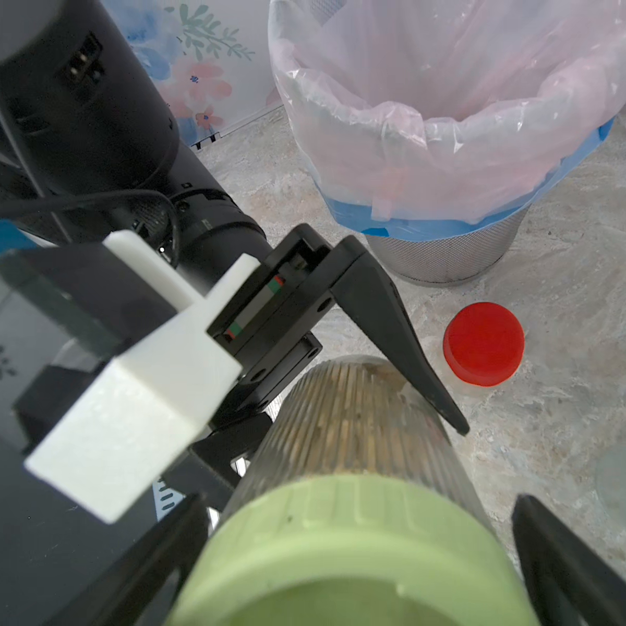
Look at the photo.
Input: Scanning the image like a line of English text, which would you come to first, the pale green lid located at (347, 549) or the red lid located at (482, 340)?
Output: the pale green lid
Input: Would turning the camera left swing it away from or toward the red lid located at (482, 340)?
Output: away from
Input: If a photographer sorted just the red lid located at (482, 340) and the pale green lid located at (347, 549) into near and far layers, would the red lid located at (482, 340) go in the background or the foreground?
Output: the background
